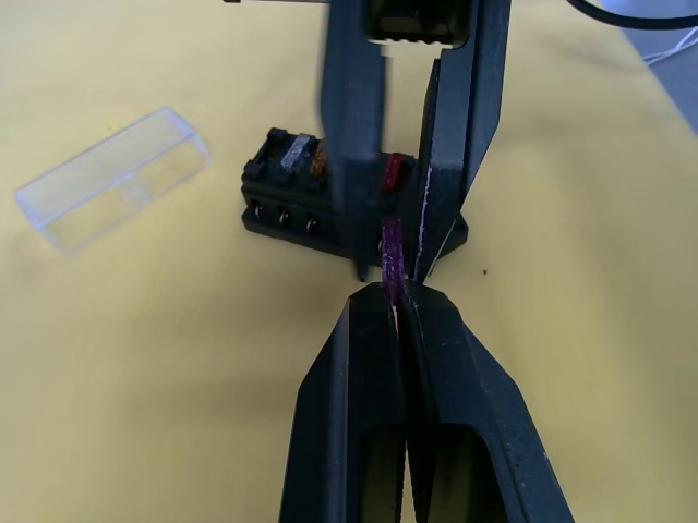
Along the camera's viewing axis, the black fuse box seen at 307,208 is 18.3 cm out.
The estimated depth of the small purple fuse seen at 392,254 from the camera is 8.8 cm.
The small purple fuse seen at 392,254 and pixel 452,218 are 2.2 cm apart.
The camera's distance to pixel 447,190 comes out to 9.8 cm.
The straight-line distance between the black fuse box seen at 307,208 and pixel 486,62 is 10.2 cm.
